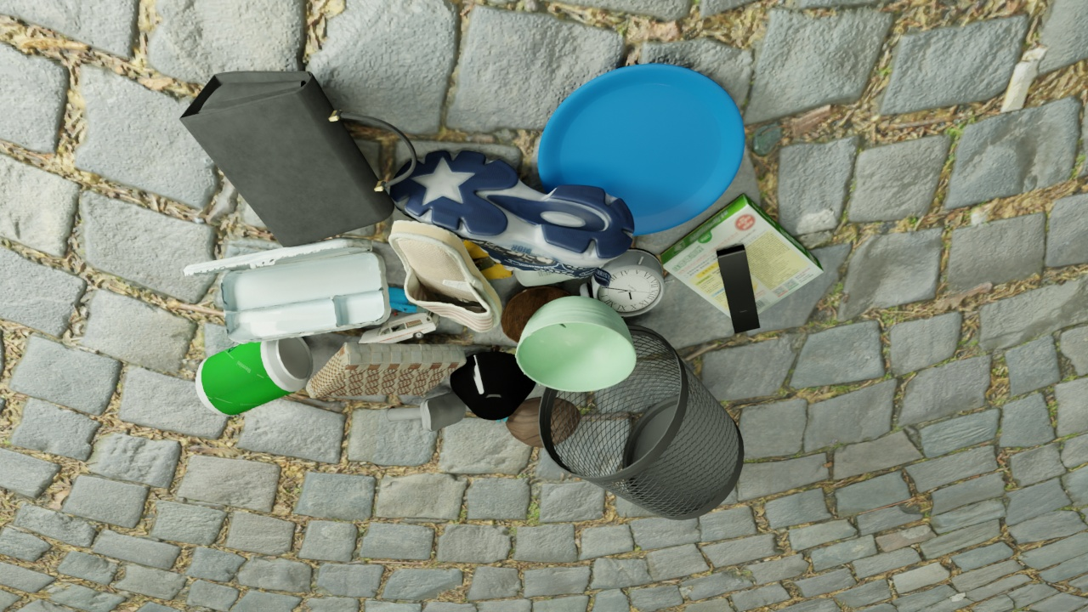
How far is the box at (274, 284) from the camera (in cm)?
91.7
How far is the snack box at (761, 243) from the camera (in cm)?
98.8
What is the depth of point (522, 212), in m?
0.828
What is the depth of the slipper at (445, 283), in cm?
91.1
